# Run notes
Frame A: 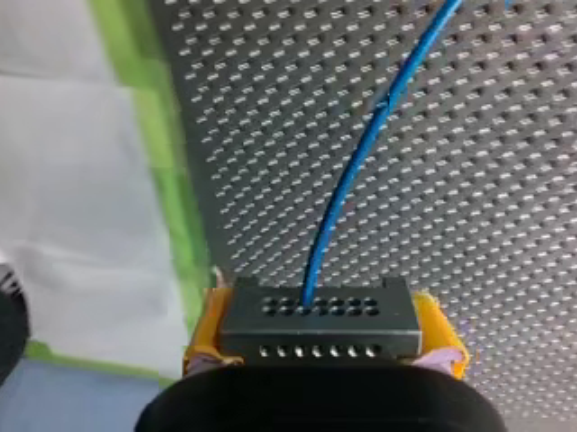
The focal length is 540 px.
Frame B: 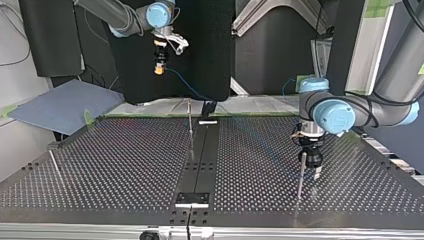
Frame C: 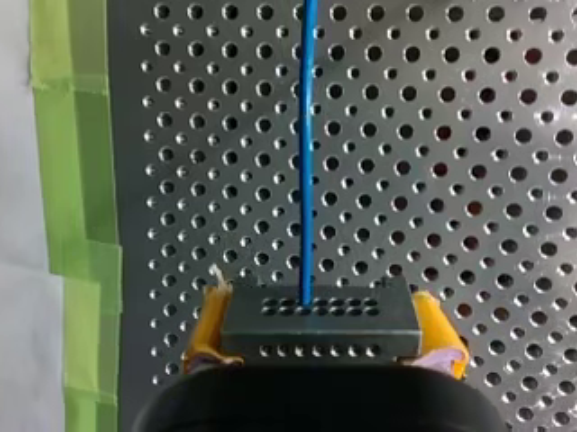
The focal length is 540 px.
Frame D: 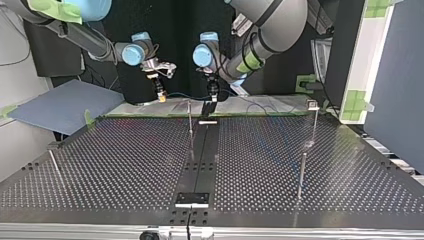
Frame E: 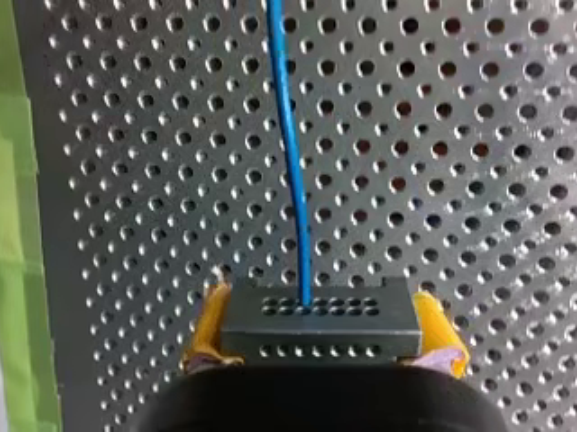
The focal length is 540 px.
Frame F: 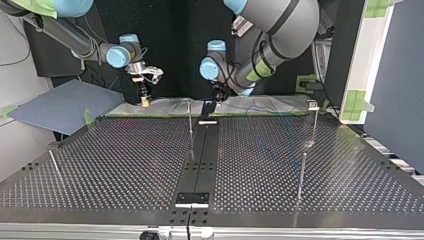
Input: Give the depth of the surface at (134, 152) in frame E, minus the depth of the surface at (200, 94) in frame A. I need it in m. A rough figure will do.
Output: -0.15 m
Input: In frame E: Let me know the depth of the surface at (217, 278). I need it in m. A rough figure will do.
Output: 0.33 m
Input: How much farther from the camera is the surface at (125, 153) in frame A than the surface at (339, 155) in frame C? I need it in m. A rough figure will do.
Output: 0.23 m
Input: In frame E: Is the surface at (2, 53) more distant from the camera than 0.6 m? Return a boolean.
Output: false
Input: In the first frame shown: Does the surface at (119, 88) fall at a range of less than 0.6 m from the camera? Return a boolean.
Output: true
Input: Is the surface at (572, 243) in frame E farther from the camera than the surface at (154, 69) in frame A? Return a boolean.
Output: false
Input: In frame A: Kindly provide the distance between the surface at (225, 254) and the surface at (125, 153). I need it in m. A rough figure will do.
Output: 0.14 m
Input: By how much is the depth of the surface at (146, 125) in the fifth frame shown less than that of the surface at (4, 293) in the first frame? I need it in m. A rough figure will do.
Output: 0.46 m
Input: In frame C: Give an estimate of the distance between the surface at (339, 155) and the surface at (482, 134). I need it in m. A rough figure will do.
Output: 0.08 m
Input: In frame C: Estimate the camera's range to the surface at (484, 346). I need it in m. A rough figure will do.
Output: 0.31 m
